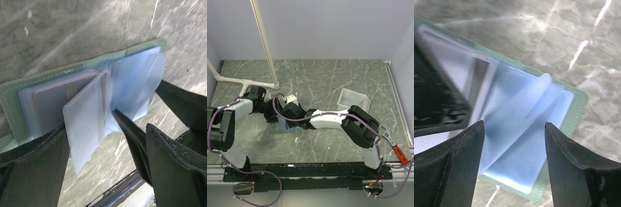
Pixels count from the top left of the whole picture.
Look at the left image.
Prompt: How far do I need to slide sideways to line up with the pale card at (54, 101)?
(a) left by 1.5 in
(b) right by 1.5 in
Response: a

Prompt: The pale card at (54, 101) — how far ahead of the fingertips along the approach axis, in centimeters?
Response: 0.6 cm

